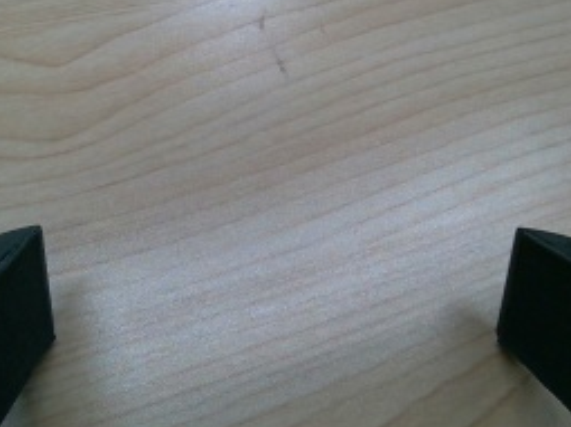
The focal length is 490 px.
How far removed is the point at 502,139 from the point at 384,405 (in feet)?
0.24

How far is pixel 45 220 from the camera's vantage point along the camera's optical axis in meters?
0.10

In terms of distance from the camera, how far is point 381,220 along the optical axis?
114 mm

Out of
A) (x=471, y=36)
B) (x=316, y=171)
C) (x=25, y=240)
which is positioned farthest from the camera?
(x=471, y=36)

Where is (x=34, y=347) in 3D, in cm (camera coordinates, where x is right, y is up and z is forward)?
(-4.3, -2.3, 7.9)

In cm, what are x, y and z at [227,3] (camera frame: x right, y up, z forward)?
(-1.7, 6.2, 14.2)

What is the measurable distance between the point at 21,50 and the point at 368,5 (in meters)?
0.10

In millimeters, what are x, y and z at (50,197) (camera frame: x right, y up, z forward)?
(-55, 4, 108)

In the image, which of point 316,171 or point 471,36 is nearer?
point 316,171

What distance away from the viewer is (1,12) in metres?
0.13

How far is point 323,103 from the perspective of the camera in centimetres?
12.8

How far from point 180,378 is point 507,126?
101 millimetres

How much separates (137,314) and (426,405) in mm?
60

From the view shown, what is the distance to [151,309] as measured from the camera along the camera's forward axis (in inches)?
3.89

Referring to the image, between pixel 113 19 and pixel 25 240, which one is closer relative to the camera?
pixel 25 240

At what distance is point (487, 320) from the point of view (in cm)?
10.6

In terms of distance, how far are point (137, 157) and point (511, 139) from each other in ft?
0.31

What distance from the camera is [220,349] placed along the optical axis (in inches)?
3.80

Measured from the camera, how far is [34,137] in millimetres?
115

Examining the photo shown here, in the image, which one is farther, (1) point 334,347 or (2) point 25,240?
(1) point 334,347

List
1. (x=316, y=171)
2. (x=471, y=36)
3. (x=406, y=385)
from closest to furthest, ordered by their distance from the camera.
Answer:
(x=406, y=385), (x=316, y=171), (x=471, y=36)

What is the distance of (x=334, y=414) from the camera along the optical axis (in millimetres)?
93
